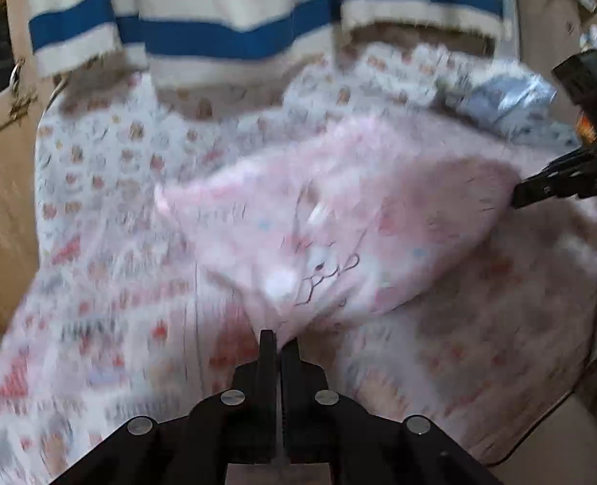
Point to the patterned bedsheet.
(115, 326)
